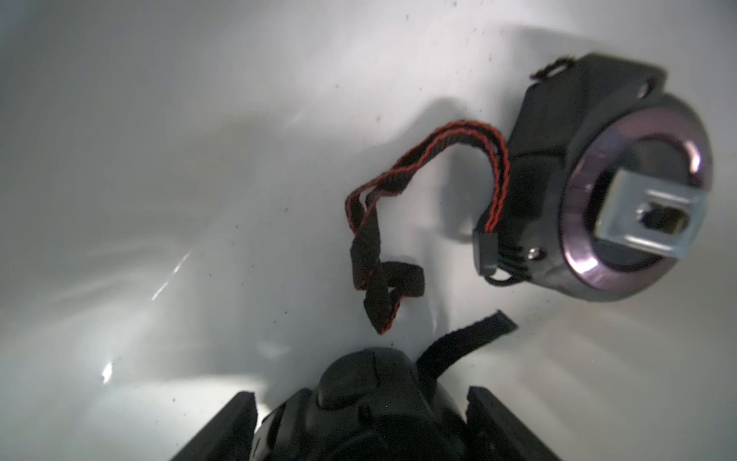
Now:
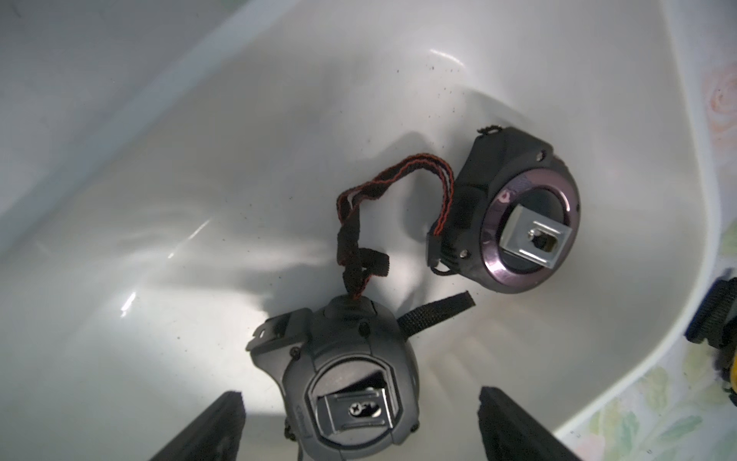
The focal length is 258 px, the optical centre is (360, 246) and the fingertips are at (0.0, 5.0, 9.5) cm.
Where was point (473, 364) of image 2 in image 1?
[556, 399]
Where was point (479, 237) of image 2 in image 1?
[558, 227]
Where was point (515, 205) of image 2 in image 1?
[615, 170]
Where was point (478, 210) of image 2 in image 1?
[551, 187]
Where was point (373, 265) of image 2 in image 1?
[403, 283]
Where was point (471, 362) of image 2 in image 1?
[553, 395]
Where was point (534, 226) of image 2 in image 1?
[647, 197]
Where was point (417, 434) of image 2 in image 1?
out of view
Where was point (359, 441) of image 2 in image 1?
out of view
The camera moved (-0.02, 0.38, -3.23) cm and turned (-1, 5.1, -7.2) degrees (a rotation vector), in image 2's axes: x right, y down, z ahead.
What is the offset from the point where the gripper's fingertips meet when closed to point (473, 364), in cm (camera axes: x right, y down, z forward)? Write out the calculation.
Same point in image 1: (556, 399)
Lens distortion: small
Without the rotation = (556, 399) rotated by (1, -5.1, 7.2) degrees = (502, 405)
Disparity in y = 405 − 364 = 41 px
Pixels from centre = 405 − 246 = 159 px
Depth = (focal length × move down − pixels from centre × move ahead) / disparity = (258 × 0.38 − 159 × (-3.23)) / 41 = (98.04 − (-513.57)) / 41 = 611.61 / 41 = 14.9 cm
Right of the camera ≈ 6.6 cm
Down from the camera ≈ 6.4 cm
From the fingertips = (right, down, depth) − fingertips = (6.6, 6.4, 14.9) − (0.0, 5.0, 9.5) = (6.6, 1.4, 5.4) cm
Between the fingers? no
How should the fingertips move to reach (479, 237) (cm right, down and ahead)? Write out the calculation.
Same point in image 1: (558, 227)
Lens distortion: small
Without the rotation = (558, 227) rotated by (1, -5.1, 7.2) degrees = (525, 246)
Disparity in x = 525 − 479 = 46 px
Pixels from centre = 525 − 360 = 165 px
Depth = (focal length × move right − pixels from centre × move ahead) / disparity = (258 × (-0.02) − 165 × (-3.23)) / 46 = (-5.16 − (-532.95)) / 46 = 527.79 / 46 = 11.5 cm
Right of the camera = (x − centre x) × depth / focal length = (479 − 360) × 11.5 / 258 = 5.3 cm
Down from the camera = (y − centre y) × depth / focal length = (237 − 246) × 11.5 / 258 = -0.4 cm
From the fingertips = (right, down, depth) − fingertips = (5.3, -0.4, 11.5) − (0.0, 5.0, 9.5) = (5.3, -5.4, 2.0) cm
Between the fingers? no
